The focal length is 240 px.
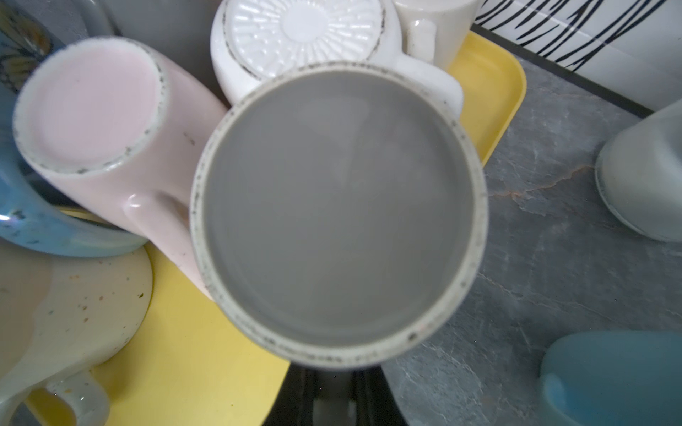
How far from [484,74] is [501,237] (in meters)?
0.127

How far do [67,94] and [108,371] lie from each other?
0.163 meters

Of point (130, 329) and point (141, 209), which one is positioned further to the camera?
point (130, 329)

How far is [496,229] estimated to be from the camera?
0.175 metres

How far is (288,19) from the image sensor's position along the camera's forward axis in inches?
4.20

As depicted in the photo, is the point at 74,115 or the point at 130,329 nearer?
the point at 74,115

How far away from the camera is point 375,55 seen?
10.2cm

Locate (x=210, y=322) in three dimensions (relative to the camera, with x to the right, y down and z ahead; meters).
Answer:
(-0.082, 0.069, 0.159)

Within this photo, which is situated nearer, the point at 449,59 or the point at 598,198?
the point at 449,59

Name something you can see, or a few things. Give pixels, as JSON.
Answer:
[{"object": "upside-down grey mug", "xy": [338, 213]}]

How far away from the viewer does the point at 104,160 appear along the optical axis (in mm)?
76

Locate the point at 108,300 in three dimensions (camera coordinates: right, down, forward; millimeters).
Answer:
(-129, 48, 137)

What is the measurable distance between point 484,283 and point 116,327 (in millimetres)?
238

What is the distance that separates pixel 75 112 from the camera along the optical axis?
8.0 centimetres

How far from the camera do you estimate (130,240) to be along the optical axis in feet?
0.459

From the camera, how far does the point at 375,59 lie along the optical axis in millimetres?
102

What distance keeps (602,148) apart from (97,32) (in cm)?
33.3

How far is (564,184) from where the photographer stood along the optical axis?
183 mm
